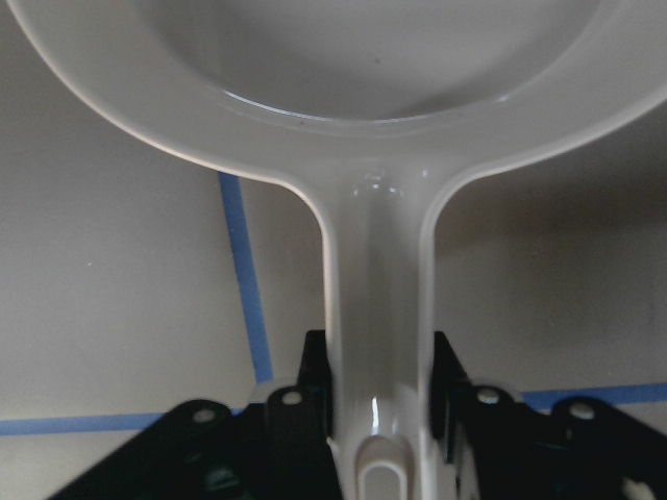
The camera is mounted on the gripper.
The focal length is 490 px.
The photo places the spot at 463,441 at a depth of 10.3 cm.
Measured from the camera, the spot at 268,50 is 18.0 cm away.
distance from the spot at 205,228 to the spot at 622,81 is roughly 17.6 cm
